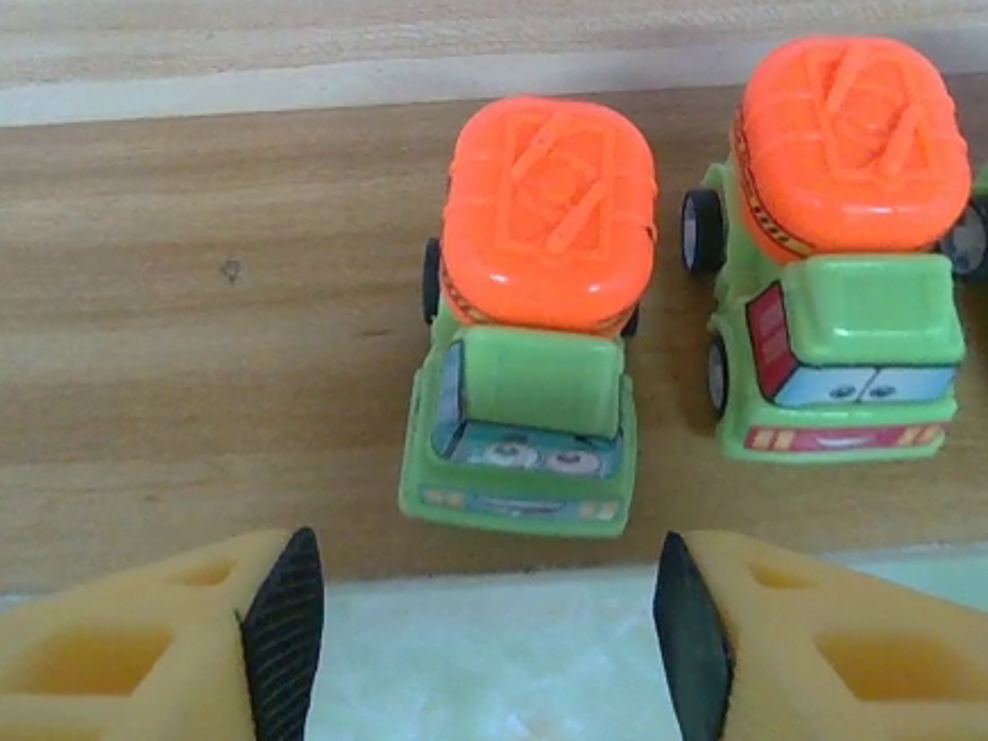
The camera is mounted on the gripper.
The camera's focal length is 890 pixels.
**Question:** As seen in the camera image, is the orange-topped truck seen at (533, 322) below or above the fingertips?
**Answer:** above

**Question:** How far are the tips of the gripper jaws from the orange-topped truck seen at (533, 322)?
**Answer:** 22 mm

